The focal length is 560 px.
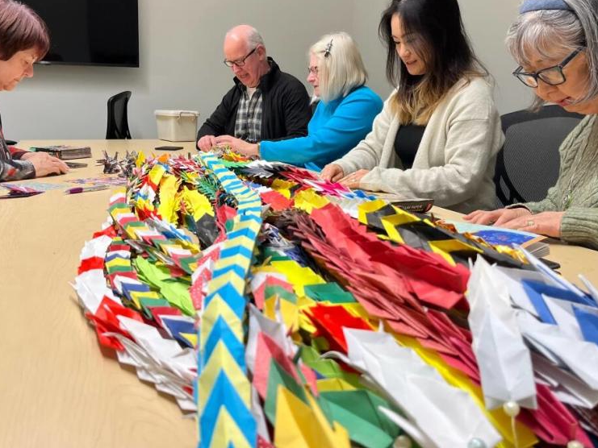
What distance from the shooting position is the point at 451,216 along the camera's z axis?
1356 millimetres

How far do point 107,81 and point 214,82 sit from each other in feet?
2.94

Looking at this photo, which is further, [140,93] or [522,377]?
[140,93]

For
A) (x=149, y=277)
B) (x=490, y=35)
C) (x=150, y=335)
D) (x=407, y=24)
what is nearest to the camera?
(x=150, y=335)

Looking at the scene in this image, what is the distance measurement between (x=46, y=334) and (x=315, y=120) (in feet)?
8.12

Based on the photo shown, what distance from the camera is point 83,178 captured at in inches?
76.6

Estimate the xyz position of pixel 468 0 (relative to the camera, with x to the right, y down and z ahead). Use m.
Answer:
(1.06, -1.41, 3.57)

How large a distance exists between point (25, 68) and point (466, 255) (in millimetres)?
1920

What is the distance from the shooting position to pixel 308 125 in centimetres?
315

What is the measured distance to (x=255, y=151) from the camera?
272cm

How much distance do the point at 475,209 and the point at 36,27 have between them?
5.41 ft

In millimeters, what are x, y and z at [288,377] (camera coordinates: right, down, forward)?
(-8, 115, 426)

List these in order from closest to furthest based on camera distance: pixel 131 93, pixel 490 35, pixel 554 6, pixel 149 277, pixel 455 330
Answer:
pixel 455 330 < pixel 149 277 < pixel 554 6 < pixel 490 35 < pixel 131 93

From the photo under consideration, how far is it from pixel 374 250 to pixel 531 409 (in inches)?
9.9

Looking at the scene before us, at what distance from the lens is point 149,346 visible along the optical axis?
0.58 meters

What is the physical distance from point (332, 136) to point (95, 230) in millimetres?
1649

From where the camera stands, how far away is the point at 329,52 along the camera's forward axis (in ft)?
8.79

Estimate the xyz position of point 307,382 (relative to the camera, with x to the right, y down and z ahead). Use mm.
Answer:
(6, 121, 436)

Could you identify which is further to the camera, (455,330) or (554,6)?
(554,6)

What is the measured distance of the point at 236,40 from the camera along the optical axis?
10.5 feet

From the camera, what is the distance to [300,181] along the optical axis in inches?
48.2

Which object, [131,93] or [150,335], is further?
[131,93]

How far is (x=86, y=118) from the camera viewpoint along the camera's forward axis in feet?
14.9
